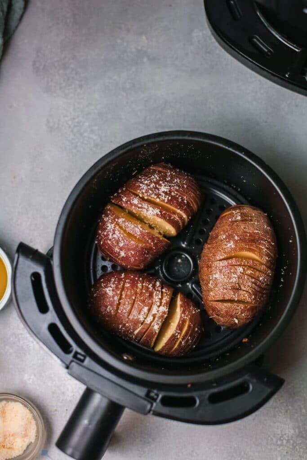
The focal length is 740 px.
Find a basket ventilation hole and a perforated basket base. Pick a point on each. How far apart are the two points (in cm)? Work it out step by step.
Basket ventilation hole: at (39, 293), depth ≈ 58.9 cm
Perforated basket base: at (187, 270), depth ≈ 67.9 cm
Gap in the image plane ≈ 12.3 cm
Depth gap = 67.9 - 58.9 = 9.0 cm
Total distance = √(gap in the image plane² + depth gap²) = √(12.3² + 9.0²) = 15.2 cm
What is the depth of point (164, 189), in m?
0.640
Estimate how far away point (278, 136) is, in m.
0.722
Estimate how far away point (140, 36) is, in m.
0.740
